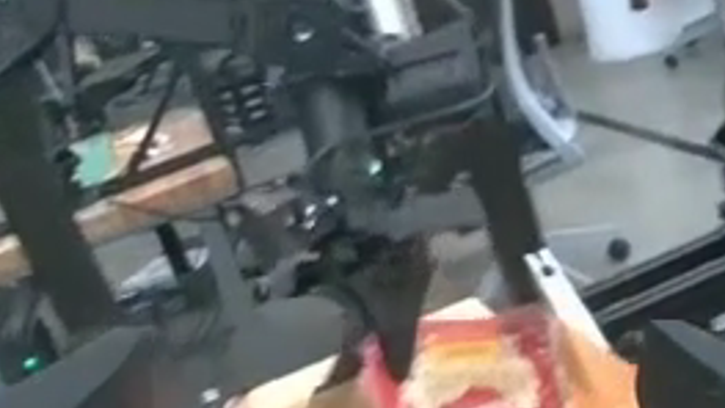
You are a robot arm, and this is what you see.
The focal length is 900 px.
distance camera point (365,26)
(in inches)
Approx. 23.6 in
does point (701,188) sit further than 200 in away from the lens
No
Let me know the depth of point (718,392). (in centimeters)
Approx. 9.0 cm
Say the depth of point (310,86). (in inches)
Approx. 23.3 in
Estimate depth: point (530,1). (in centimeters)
Approx. 476.4 cm
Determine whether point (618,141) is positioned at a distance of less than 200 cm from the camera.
No
